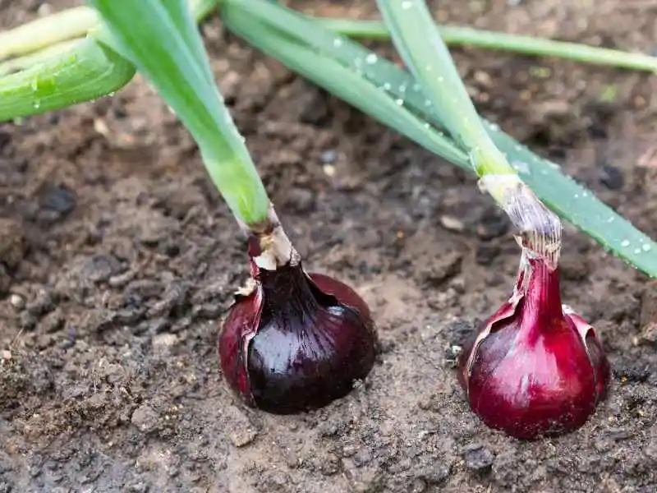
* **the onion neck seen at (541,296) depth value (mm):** 557
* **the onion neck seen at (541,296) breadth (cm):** 1.5
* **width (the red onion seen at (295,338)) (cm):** 6.7
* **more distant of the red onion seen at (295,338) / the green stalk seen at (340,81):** green stalk
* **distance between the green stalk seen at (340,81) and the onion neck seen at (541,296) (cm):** 17.1
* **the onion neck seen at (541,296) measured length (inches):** 1.1
